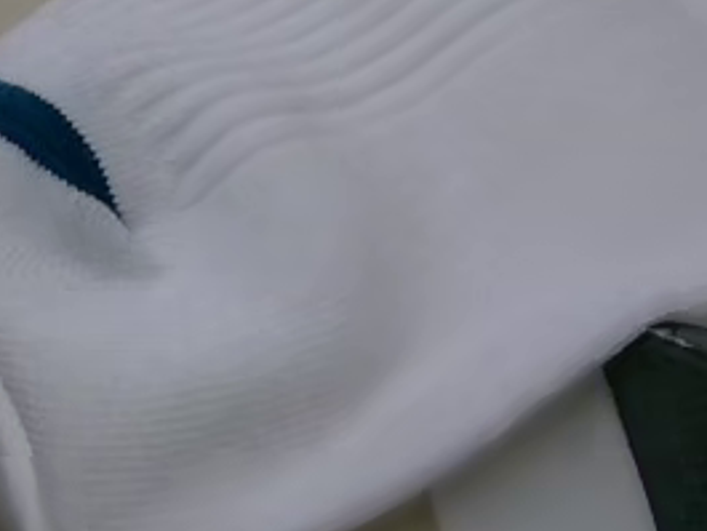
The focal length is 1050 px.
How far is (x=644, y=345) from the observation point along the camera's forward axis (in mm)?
95

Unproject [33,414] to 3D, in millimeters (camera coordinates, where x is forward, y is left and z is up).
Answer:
(105, 33, -16)

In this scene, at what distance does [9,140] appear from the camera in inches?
4.48

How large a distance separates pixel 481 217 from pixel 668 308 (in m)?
0.021

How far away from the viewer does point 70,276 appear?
0.107 meters

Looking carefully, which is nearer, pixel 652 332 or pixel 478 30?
pixel 652 332

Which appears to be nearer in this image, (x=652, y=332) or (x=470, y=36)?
(x=652, y=332)

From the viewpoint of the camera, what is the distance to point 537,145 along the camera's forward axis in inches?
4.62

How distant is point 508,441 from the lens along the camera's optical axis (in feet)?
0.357

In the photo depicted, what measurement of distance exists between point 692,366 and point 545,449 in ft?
0.070

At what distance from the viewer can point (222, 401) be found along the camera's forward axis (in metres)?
0.103

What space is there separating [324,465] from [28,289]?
35 mm

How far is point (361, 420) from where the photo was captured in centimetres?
10.4

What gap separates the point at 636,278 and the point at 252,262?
0.037 metres

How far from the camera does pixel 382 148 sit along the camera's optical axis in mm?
117

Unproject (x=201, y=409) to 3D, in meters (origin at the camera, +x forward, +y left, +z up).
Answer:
(0.103, 0.015, -0.014)

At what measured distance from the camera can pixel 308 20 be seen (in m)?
0.121

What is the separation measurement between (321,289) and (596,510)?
34mm

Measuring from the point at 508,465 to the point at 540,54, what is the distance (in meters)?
0.046

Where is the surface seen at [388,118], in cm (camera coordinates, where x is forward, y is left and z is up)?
(11.8, -0.4, 1.6)
